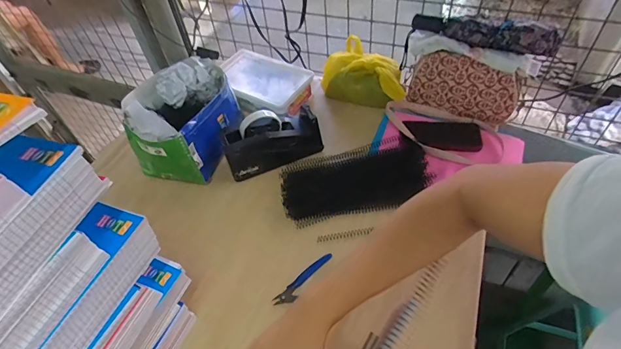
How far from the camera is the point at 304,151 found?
2.709 ft

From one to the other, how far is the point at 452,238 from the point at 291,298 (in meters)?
0.33

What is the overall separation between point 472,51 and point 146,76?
101.6 cm

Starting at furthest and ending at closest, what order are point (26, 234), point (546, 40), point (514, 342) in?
point (514, 342), point (546, 40), point (26, 234)

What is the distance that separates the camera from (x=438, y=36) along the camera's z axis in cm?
79.1

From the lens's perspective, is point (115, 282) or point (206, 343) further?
point (206, 343)

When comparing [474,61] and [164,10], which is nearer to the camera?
[474,61]

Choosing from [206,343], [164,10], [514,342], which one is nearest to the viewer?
[206,343]

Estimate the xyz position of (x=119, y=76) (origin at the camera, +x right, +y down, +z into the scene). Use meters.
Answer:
(-0.691, -0.356, 1.381)

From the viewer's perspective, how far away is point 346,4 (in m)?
0.89

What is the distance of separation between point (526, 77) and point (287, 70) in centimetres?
55.8

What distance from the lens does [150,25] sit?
1.09 m

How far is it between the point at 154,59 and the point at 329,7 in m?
0.59

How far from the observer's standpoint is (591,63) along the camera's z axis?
0.87 metres

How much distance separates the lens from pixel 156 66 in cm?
118.5

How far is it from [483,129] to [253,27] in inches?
25.40

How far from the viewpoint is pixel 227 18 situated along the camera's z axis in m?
1.06

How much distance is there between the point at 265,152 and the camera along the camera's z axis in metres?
0.78

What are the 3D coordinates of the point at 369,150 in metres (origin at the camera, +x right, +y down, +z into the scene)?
(0.130, -0.052, 0.837)

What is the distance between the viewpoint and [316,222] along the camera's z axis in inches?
28.08

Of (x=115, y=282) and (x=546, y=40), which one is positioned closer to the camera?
(x=115, y=282)

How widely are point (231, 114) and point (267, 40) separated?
0.30 metres

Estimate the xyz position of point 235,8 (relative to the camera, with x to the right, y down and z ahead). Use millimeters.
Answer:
(-199, -442, 1014)
